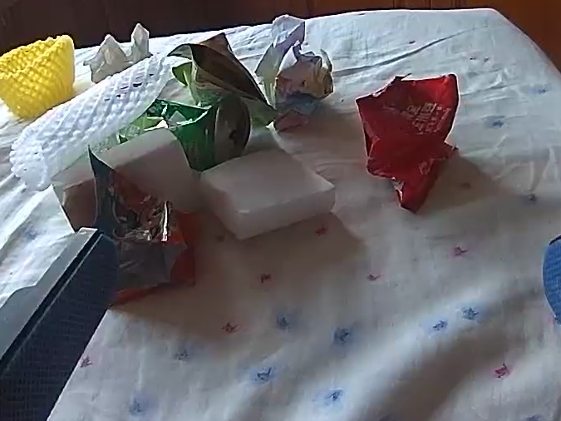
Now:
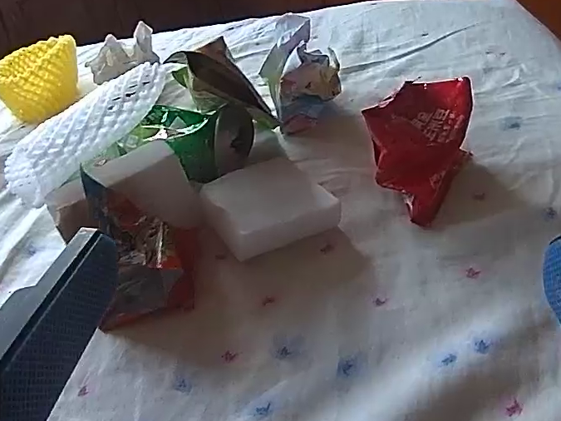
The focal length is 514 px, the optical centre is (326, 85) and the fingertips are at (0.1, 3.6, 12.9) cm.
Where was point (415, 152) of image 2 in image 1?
[405, 141]
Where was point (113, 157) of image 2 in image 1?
[117, 143]
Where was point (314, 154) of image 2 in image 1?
[307, 148]
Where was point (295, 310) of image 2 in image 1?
[292, 285]
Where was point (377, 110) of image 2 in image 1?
[370, 99]
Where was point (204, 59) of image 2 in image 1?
[207, 51]
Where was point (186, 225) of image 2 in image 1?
[186, 209]
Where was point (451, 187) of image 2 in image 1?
[439, 177]
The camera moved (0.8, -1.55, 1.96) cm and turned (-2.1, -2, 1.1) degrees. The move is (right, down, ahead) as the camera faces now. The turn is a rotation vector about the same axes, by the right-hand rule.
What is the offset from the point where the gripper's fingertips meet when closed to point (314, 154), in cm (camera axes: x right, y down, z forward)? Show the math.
In image 1: (307, 148)
Lens distortion: small
Corrected for the turn = (307, 148) rotated by (2.1, 2, -1.1) degrees = (326, 129)
Parallax in y = 129 - 154 = -25 px
Pixels from centre = 129 - 85 = 44 px
Depth = (focal length * move down - pixels from centre * move ahead) / parallax = (514 * (-1.55) - 44 * 1.96) / (-25) = (-796.7 - 86.24) / (-25) = -882.94 / (-25) = 35.3 cm
Right of the camera = (x - centre x) * depth / focal length = (314 - 326) * 35.3 / 514 = -0.8 cm
Down from the camera = (y - centre y) * depth / focal length = (154 - 85) * 35.3 / 514 = 4.7 cm
Offset = (right, down, depth) - fingertips = (-0.8, 4.7, 35.3) - (0.1, 3.6, 12.9) = (-0.9, 1.1, 22.4) cm
Would closing now pinch that exact spot? no
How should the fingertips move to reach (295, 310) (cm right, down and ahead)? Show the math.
In image 1: (292, 285)
Lens distortion: too large to triangulate
Estimated depth: about 22.5 cm
Right of the camera: about -1.5 cm
Down from the camera: about 10.6 cm
Offset = (right, down, depth) - fingertips = (-1.5, 10.6, 22.5) - (0.1, 3.6, 12.9) = (-1.6, 7.0, 9.6) cm
Would closing now pinch that exact spot? no
